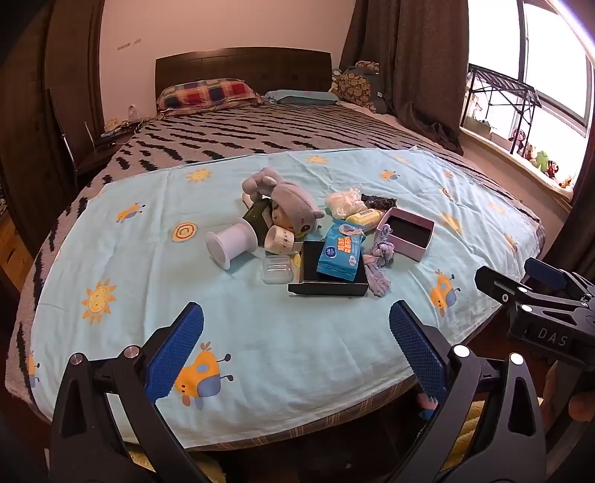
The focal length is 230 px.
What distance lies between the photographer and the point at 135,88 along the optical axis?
3.769 ft

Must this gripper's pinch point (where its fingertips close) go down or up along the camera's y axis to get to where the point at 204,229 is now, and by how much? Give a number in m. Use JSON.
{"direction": "up", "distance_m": 0.049}

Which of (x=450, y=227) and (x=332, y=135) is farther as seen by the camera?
(x=332, y=135)

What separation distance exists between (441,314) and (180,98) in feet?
5.156

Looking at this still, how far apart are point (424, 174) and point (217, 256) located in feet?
1.829

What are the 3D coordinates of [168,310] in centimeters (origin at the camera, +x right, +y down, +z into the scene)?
(-14.0, 7.6, 21.2)

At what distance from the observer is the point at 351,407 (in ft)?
0.597

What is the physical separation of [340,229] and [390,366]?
168 millimetres

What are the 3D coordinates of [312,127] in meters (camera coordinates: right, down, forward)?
(0.058, -0.445, 0.837)

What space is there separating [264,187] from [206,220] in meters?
0.111

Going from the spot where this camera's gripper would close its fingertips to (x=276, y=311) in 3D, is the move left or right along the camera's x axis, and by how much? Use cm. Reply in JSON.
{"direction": "left", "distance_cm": 2.2}

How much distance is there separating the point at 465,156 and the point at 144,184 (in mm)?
1522

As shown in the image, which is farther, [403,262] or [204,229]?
[204,229]

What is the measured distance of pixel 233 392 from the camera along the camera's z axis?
16.1cm

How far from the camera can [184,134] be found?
81.0cm

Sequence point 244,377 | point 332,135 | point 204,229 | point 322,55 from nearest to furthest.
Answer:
point 244,377 < point 204,229 < point 332,135 < point 322,55

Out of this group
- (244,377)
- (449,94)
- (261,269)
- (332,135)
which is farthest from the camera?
(449,94)

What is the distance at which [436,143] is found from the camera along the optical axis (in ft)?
3.471

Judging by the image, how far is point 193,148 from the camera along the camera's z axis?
0.635 meters

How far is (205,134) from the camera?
791mm

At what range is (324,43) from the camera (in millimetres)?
1452

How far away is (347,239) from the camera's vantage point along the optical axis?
0.829 feet

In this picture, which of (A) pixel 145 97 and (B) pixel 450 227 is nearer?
(B) pixel 450 227

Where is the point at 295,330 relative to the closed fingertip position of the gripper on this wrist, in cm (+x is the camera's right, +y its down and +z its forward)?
(-0.2, 5.2, 7.8)

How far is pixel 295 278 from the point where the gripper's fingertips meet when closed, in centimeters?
12.9

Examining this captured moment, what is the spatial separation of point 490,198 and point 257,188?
0.656 meters

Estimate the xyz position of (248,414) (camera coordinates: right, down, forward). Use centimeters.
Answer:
(-4.3, 15.3, 15.4)
